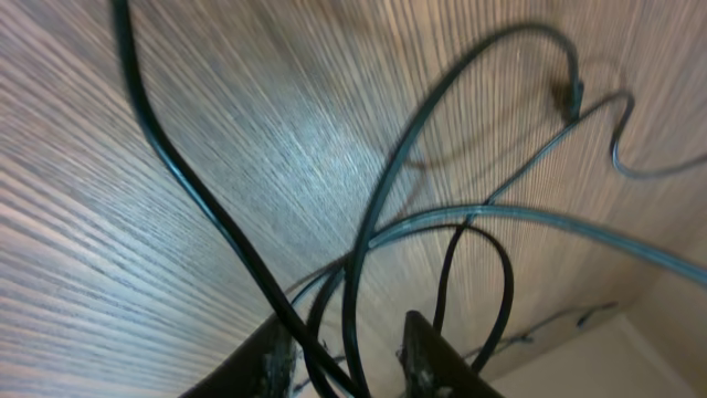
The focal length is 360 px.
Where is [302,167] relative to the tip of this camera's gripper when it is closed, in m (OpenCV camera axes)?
(-0.020, -0.047, 0.051)

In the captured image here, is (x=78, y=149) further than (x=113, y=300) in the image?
No

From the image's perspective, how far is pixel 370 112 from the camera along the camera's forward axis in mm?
139

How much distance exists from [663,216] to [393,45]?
0.423 meters

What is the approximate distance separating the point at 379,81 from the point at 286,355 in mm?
96

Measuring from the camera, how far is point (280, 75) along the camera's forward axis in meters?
0.115

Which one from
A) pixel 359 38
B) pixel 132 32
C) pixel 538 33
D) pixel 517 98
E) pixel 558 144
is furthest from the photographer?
pixel 558 144

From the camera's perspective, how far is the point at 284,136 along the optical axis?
0.133 m

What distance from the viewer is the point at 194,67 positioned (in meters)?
0.104

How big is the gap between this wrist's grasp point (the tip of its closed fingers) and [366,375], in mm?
343

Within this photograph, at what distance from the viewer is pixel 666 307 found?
687 millimetres

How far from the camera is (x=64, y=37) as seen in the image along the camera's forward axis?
3.45 inches

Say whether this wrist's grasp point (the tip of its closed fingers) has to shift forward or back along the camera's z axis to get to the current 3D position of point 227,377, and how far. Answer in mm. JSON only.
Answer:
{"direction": "back", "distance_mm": 37}

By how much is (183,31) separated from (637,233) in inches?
18.99

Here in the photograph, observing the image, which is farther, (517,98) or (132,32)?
(517,98)

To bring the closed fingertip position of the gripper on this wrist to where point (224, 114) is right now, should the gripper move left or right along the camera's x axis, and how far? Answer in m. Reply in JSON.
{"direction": "left", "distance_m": 0.042}

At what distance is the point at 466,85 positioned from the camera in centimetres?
14.8

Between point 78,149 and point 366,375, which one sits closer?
point 78,149

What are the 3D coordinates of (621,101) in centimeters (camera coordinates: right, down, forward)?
(15.0, -5.5, 19.9)

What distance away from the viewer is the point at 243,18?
99 mm

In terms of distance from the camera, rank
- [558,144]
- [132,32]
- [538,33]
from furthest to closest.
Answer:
[558,144] > [538,33] > [132,32]

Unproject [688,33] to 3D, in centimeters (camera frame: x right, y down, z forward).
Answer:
(16.7, -8.3, 17.8)

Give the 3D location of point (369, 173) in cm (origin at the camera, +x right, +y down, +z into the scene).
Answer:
(0.7, -1.2, 16.4)

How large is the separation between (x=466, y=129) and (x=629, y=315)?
908 mm

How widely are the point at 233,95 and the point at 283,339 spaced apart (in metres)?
0.077

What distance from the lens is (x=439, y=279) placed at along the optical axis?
281 millimetres

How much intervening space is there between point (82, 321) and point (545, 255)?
350 mm
